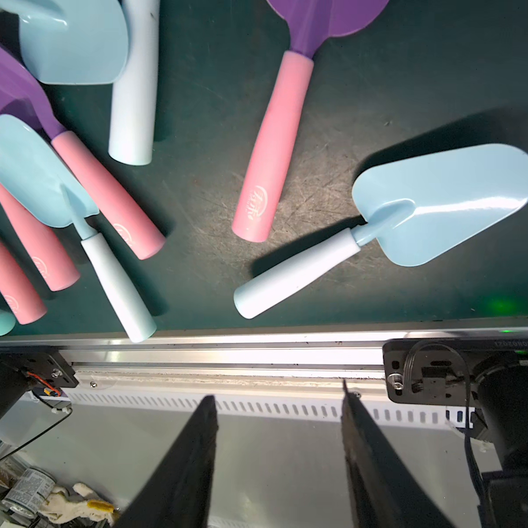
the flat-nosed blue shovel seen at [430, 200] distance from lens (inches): 7
